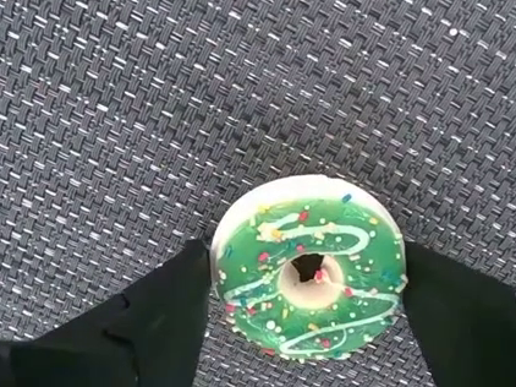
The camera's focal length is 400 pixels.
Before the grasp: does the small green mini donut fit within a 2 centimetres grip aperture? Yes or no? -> No
